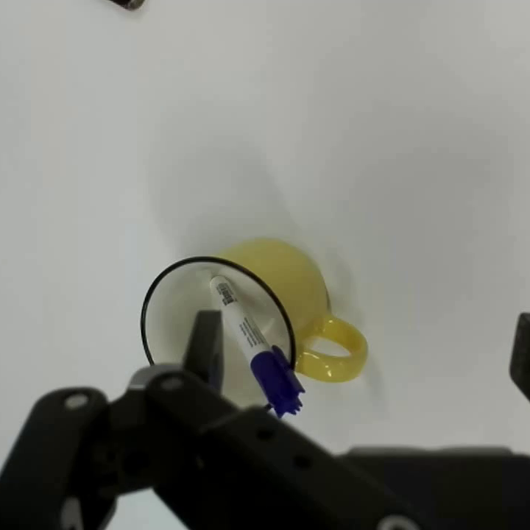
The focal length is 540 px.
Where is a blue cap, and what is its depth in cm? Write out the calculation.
Position in the image: (271, 366)
Endpoints: (262, 391), (294, 373)
Apparent size = √((294 - 262)² + (391 - 373)²) = 37 px
True size ≈ 1.9 cm
Depth = focal length · true size / apparent size = 540 · 1.9 / 37 = 27.7 cm
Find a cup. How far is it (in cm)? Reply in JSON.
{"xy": [271, 273], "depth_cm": 30.7}
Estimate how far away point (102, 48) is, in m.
0.38
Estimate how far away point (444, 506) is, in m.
0.08
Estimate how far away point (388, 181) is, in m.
0.33
